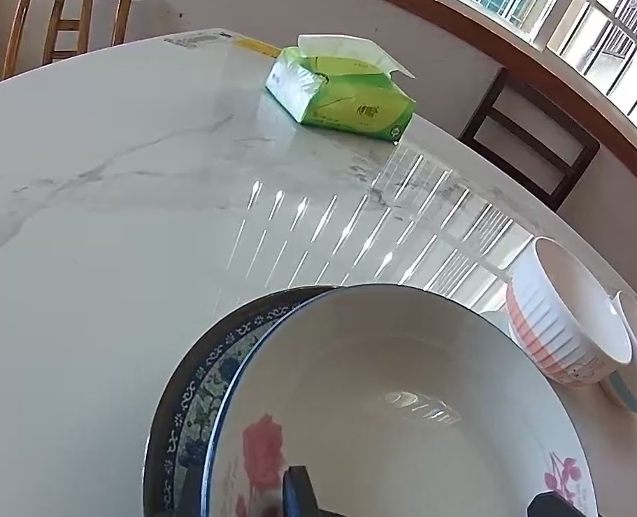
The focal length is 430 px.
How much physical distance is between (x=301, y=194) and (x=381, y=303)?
0.174m

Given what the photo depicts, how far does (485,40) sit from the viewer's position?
0.976 metres

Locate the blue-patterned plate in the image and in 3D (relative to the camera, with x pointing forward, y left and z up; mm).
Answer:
(195, 412), at (135, 42, -52)

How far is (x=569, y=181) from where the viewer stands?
42.08 inches

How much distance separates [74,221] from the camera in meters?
0.214

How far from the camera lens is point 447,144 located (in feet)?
1.966

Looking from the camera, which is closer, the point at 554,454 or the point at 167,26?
the point at 554,454

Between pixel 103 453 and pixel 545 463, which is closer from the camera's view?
pixel 103 453

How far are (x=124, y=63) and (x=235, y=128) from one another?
181 mm

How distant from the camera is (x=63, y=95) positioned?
1.055 feet

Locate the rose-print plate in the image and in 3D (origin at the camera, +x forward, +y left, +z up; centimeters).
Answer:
(400, 439), at (15.1, -3.3, -6.7)

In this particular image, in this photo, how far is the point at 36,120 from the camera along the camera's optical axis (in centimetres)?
27.9

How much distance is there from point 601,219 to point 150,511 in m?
1.373

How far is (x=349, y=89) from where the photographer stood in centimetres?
41.3

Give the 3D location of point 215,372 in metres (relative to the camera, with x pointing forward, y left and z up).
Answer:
(0.151, 0.038, -0.042)

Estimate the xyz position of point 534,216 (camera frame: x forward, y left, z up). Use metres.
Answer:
(0.559, -0.308, 0.075)

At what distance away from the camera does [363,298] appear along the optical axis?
15.5cm

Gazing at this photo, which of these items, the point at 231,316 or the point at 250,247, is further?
the point at 250,247

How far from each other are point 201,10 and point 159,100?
1.002 metres
